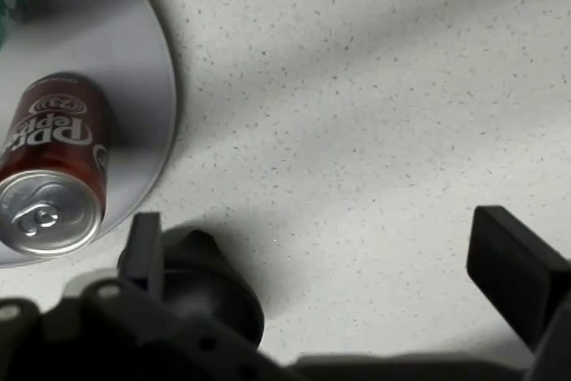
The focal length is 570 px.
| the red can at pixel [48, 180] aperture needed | 5 centimetres |
